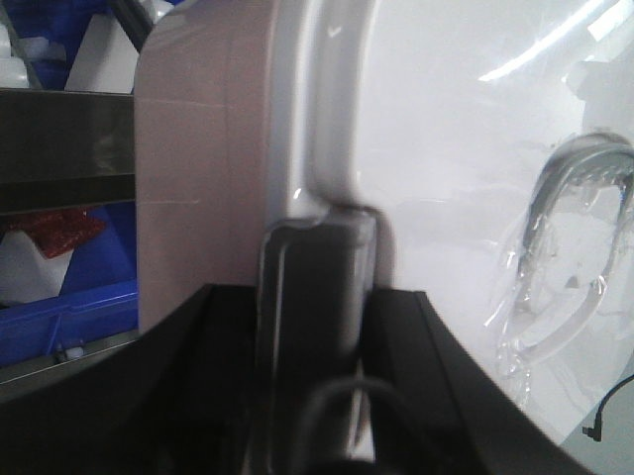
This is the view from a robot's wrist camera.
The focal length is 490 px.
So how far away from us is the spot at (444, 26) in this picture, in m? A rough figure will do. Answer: 0.10 m
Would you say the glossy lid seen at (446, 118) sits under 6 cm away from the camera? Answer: no
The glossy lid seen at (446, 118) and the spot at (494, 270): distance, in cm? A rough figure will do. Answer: 6 cm
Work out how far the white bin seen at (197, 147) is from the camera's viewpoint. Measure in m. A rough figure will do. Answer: 0.11 m
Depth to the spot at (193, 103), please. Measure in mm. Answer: 109 mm
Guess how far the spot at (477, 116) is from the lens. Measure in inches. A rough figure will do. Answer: 5 in
